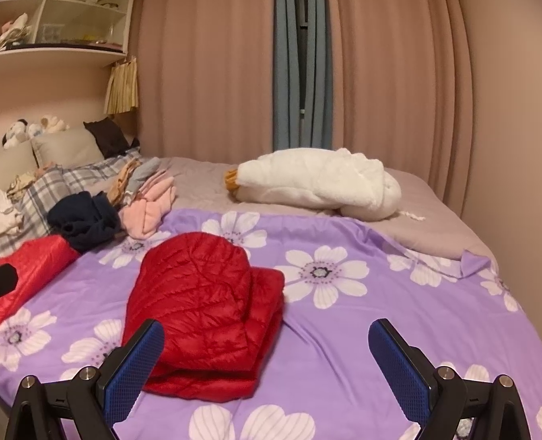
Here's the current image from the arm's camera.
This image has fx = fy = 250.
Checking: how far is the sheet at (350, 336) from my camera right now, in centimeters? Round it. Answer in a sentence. The estimated depth of the sheet at (350, 336) from the camera is 40 centimeters.
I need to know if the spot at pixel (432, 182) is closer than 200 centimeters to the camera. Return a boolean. True
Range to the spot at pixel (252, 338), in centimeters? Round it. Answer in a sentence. Relative to the camera, the spot at pixel (252, 338) sits at a depth of 31 centimeters.
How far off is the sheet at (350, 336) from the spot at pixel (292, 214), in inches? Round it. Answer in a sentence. The Euclidean distance from the spot at pixel (292, 214) to the sheet at (350, 336) measures 17 inches.
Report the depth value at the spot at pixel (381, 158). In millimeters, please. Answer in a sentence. Looking through the camera, the spot at pixel (381, 158) is about 1350 millimeters away.
